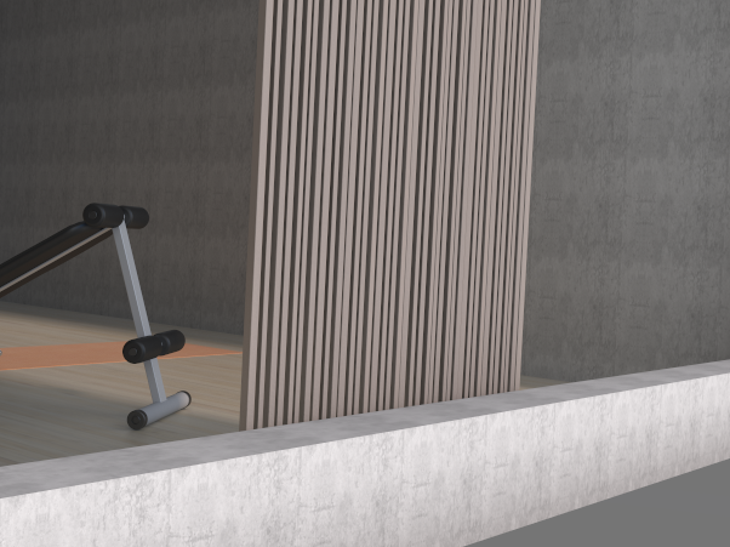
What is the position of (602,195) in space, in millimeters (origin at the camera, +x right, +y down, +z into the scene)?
(1166, -382, 5317)

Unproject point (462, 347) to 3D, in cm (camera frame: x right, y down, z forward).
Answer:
(26, 20, 291)

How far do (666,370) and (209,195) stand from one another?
402 centimetres

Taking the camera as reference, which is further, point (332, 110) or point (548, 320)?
point (548, 320)

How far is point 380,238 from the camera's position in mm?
2609

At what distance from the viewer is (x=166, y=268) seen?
7.40 m

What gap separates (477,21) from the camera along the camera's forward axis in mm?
2876

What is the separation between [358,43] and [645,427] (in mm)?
1579

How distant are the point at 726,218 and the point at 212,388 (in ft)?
7.98

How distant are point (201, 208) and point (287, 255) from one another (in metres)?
4.92

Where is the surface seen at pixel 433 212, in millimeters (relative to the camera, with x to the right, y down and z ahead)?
(176, -156, 2769)

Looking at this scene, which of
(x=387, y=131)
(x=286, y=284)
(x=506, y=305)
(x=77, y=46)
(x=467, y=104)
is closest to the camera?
(x=286, y=284)

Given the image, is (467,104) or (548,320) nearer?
(467,104)

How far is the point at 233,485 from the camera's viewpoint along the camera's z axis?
1.99 metres

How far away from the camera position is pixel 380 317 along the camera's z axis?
262 centimetres

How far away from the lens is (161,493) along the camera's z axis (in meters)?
1.85

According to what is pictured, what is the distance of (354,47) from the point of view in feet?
8.22

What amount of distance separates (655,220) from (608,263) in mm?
319

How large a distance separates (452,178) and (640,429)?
1.06m

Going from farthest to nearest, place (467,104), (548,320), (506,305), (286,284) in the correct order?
(548,320) → (506,305) → (467,104) → (286,284)

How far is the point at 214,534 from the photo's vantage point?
196 cm

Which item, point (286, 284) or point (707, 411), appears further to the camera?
point (707, 411)

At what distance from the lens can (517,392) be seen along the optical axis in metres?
3.06
